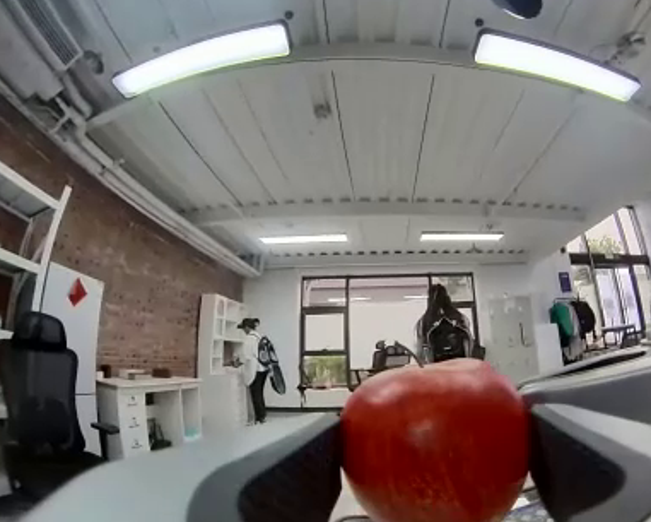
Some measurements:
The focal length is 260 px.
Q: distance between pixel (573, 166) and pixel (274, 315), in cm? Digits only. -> 473.4
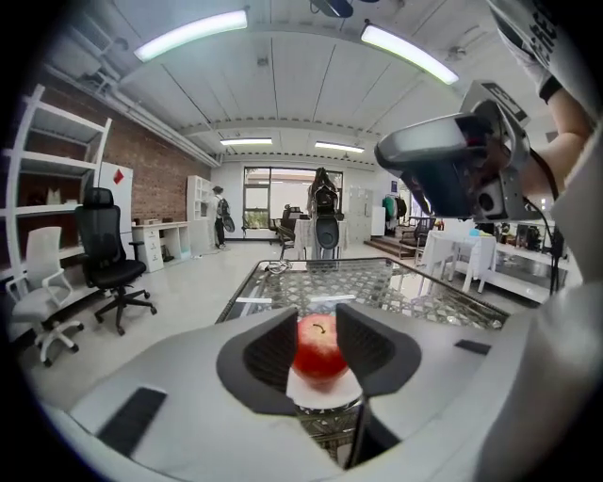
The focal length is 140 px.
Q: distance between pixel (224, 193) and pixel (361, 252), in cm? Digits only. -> 414.2
